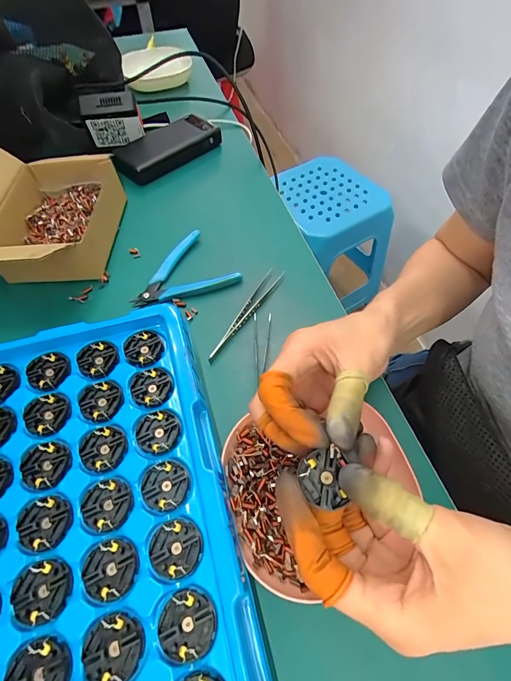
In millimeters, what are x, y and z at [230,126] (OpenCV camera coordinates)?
(-39, -334, 549)

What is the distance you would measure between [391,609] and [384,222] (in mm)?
899

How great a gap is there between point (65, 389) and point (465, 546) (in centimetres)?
27.4

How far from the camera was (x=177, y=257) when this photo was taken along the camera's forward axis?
0.402 metres

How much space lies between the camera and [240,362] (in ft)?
1.106

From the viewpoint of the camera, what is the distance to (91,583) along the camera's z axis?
207 mm

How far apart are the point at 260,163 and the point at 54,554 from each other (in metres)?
0.512

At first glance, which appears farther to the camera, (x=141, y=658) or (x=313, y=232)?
(x=313, y=232)

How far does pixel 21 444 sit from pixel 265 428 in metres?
0.179

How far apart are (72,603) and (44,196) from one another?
0.444 metres

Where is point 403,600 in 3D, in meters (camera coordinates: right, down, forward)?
(0.065, 0.114, 0.155)

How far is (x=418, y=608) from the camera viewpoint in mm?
152

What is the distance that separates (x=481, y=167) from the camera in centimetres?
26.9

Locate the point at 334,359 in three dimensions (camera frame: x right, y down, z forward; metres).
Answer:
(0.051, 0.012, 0.229)

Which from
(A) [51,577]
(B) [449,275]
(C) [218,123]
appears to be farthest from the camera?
(C) [218,123]

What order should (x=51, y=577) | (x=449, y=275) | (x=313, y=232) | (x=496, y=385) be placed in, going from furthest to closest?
(x=313, y=232) → (x=449, y=275) → (x=496, y=385) → (x=51, y=577)

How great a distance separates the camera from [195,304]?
37.3cm

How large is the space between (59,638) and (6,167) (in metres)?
0.469

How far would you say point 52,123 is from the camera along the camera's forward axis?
0.431 m

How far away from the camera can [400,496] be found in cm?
16.1

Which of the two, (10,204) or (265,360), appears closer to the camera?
(265,360)

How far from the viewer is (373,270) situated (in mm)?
1020

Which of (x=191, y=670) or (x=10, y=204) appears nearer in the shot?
(x=191, y=670)
